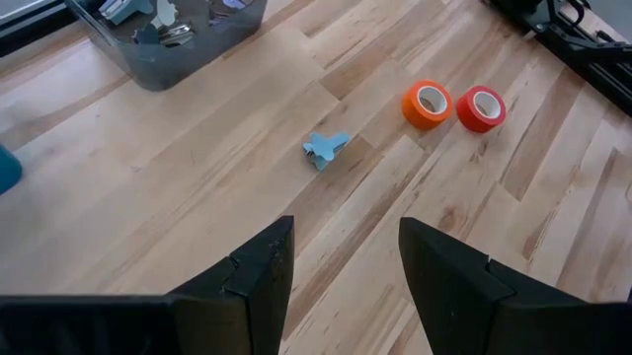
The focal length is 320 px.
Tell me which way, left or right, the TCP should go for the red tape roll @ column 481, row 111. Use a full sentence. For alignment with the red tape roll @ column 481, row 111, the direction of travel is right.
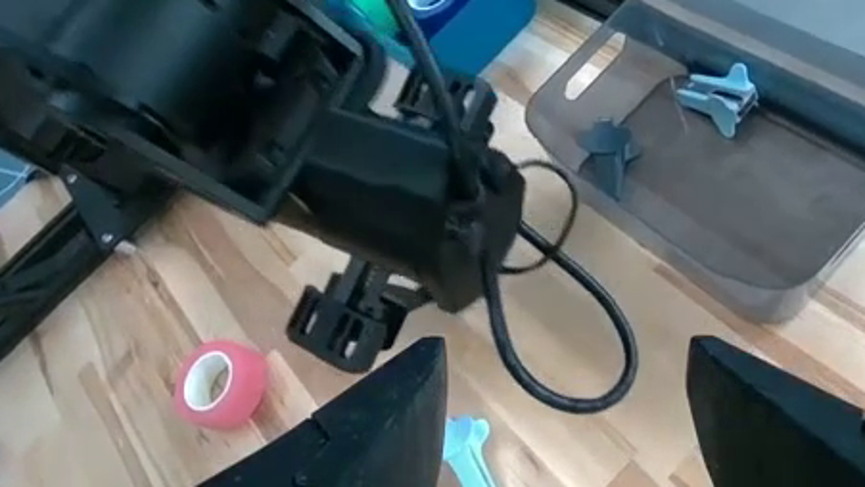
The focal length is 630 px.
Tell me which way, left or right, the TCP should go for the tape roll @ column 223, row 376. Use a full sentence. For alignment with the tape roll @ column 223, row 376, the direction of travel is left.
